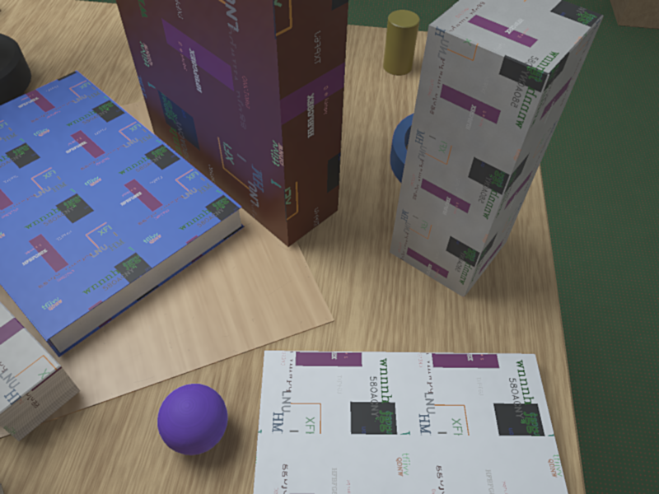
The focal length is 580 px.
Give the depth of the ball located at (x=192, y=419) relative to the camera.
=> around 13.4 in
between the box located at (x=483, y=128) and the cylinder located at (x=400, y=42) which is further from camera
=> the cylinder
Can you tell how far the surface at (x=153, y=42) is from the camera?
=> around 17.1 in
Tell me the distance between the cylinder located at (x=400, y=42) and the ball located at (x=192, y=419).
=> around 16.5 in
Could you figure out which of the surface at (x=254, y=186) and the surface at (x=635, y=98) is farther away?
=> the surface at (x=635, y=98)
